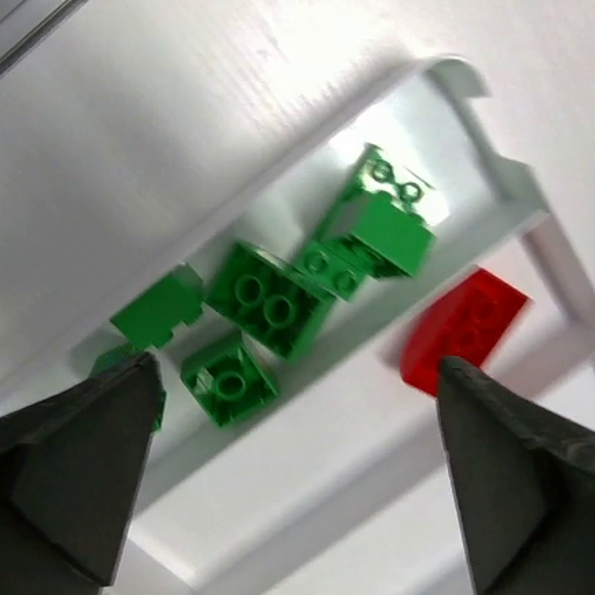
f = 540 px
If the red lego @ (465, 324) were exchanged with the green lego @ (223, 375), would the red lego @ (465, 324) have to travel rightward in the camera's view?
No
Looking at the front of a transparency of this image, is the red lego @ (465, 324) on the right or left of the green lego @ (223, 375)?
Right
